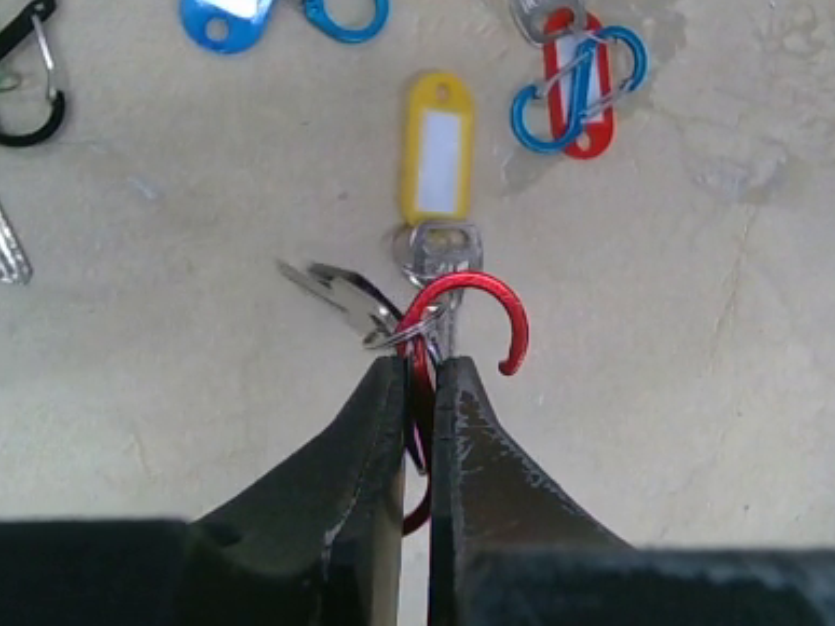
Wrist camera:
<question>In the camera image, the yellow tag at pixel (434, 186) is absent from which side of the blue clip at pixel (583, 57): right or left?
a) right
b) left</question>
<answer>a)</answer>
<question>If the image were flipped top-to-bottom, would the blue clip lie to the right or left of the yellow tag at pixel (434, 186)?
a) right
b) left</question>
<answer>a)</answer>
